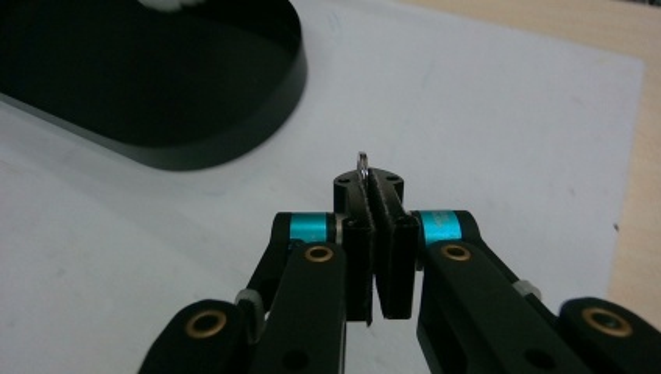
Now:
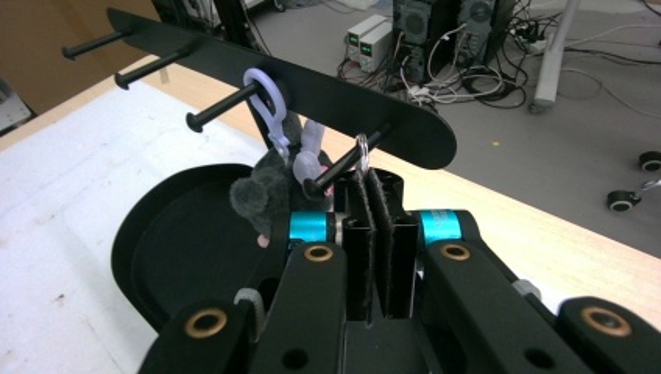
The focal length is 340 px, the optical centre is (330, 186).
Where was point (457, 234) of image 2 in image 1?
on the gripper
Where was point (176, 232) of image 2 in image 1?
[30, 32]
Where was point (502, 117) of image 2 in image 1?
out of view
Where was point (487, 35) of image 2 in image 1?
out of view
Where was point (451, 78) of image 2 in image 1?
out of view
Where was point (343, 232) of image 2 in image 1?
on the gripper
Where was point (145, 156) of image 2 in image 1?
out of view
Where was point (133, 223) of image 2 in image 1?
out of view
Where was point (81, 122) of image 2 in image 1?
out of view
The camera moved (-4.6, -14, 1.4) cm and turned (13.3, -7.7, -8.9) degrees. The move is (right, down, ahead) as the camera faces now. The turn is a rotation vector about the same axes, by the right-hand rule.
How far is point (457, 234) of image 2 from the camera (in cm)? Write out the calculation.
In image 1: it moves with the camera, so can't triangulate
Estimated depth ≈ 8.1 cm
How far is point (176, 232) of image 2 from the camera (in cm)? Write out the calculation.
In image 1: (30, 32)
Lens distortion: small
With the camera's turn undone = (30, 32) rotated by (-13.3, 7.7, 8.9) degrees = (139, 96)
Shift in y = 96 - 232 = -136 px
Pixels from centre = 96 - 186 = -90 px
Depth = (focal length · move down - pixels from centre · move ahead) / shift = (340 · (-14) - (-90) · 1.4) / (-136) = (-4760 - (-126)) / (-136) = -4634 / (-136) = 34.1 cm
